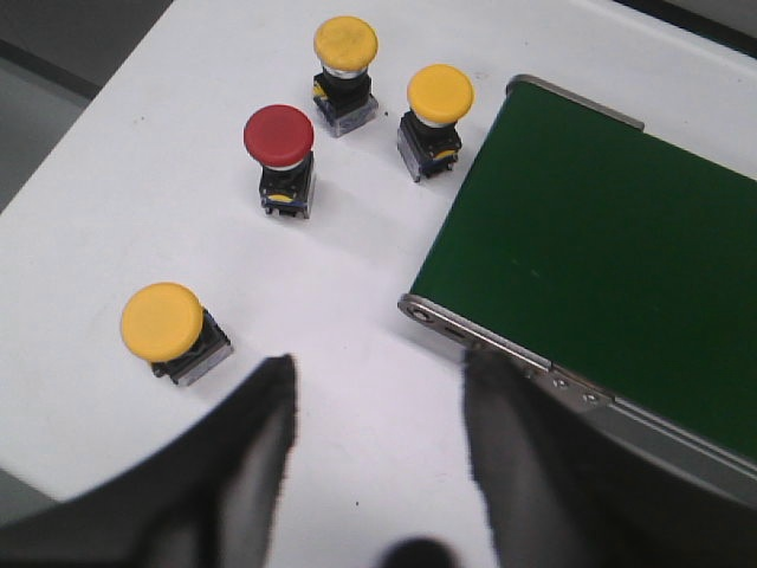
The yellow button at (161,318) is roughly 37 mm across.
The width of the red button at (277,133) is 38 mm.
